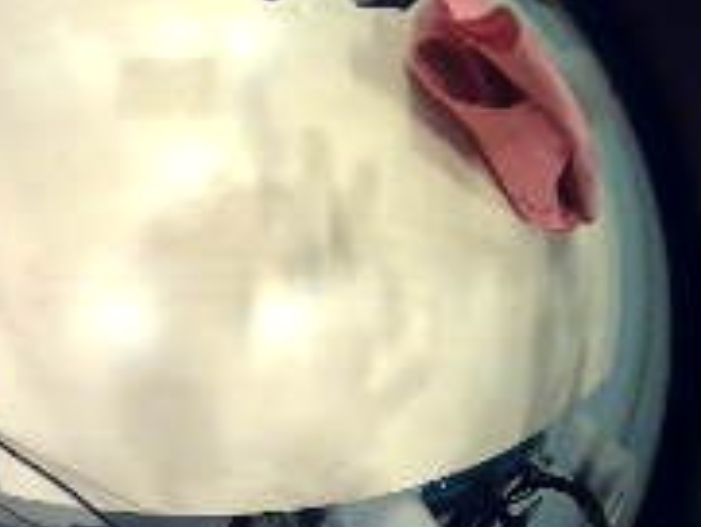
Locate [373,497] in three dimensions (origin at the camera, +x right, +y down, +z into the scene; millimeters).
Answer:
(57, 230, 276)

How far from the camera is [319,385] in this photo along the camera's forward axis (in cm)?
21.7

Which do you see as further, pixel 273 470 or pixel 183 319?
pixel 273 470

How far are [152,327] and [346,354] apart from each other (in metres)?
0.143

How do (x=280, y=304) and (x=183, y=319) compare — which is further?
(x=280, y=304)

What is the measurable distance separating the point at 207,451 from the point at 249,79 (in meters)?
0.277

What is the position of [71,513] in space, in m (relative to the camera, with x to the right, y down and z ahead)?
(-1.016, 1.131, 0.548)

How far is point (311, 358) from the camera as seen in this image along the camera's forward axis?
0.212m

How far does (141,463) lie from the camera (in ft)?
0.501

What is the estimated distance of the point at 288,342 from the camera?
0.202m

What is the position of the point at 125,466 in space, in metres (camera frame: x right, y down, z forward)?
(-0.154, 0.166, 0.146)

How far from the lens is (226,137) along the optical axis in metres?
0.179

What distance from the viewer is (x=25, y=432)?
100mm

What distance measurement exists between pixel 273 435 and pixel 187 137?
225 mm

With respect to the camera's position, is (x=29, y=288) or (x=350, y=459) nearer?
(x=29, y=288)

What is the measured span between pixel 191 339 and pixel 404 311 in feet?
0.531

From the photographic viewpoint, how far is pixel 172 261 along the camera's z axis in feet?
0.533

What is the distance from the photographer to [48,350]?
0.383 feet

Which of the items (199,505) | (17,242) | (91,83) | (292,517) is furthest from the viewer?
(292,517)

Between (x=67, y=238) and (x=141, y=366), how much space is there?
4.21 inches

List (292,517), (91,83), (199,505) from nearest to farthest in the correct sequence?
(91,83), (199,505), (292,517)

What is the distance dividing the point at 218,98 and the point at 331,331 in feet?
0.576

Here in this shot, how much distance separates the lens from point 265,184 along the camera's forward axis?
191mm
